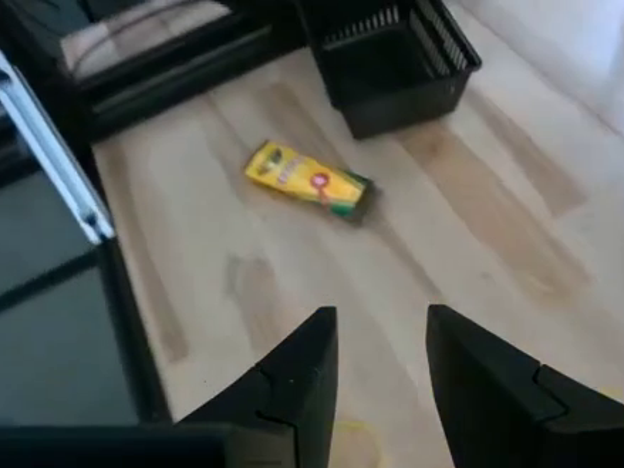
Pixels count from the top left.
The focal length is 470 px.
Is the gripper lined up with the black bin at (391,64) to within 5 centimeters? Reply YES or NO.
NO.
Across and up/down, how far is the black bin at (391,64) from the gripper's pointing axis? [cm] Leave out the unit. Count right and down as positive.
(2.7, -7.0)
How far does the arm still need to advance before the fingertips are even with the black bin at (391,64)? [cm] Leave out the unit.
35.7
